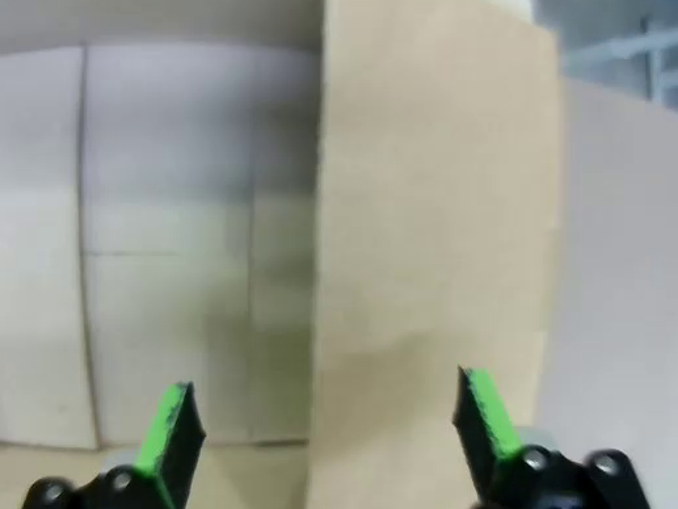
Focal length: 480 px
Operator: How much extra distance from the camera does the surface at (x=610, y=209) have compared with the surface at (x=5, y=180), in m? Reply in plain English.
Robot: Just about 0.116 m.
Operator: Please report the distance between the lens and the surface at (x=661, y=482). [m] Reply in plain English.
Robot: I'd estimate 0.428 m.
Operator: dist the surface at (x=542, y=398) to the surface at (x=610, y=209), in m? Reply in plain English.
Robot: That's roughly 0.159 m.
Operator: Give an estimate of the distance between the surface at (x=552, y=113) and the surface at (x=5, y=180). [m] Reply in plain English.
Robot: Roughly 0.280 m.
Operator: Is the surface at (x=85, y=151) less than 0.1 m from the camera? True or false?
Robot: False.
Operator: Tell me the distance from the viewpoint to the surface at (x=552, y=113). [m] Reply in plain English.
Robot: 0.183 m or so.
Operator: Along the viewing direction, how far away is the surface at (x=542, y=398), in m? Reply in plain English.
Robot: Estimated at 0.345 m.
